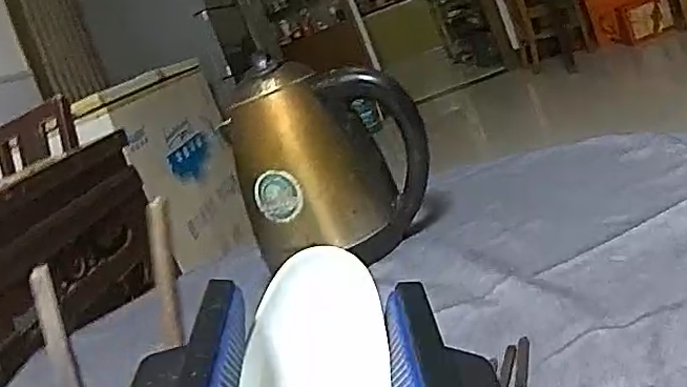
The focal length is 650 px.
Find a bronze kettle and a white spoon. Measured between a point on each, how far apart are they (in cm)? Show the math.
Bronze kettle: pixel (316, 178), depth ≈ 60.7 cm
White spoon: pixel (316, 359), depth ≈ 12.6 cm
Offset in the image plane ≈ 0.7 cm
Depth offset = 60.7 - 12.6 = 48.1 cm
Total distance = √(offset in the image plane² + depth offset²) = √(0.7² + 48.1²) = 48.1 cm
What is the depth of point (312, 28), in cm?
487.0
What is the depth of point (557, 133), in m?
2.69
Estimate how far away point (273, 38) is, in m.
4.43
